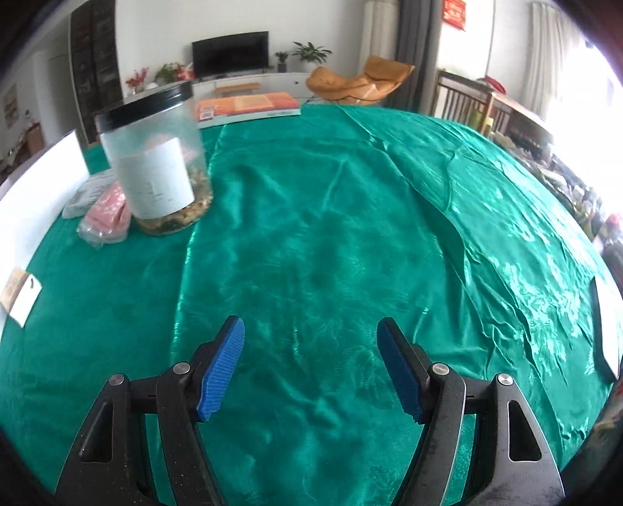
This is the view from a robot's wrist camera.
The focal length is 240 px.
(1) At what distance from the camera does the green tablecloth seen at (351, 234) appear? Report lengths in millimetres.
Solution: The camera is 190 millimetres from the green tablecloth seen at (351, 234).
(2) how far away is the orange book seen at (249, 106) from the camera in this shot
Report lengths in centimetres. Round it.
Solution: It's 39 centimetres away.
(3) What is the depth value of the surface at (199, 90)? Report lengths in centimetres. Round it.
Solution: Looks like 198 centimetres.
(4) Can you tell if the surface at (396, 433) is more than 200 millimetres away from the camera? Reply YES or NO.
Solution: NO
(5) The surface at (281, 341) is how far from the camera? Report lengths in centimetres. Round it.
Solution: Close to 13 centimetres.
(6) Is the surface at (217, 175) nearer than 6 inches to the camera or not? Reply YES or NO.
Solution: NO
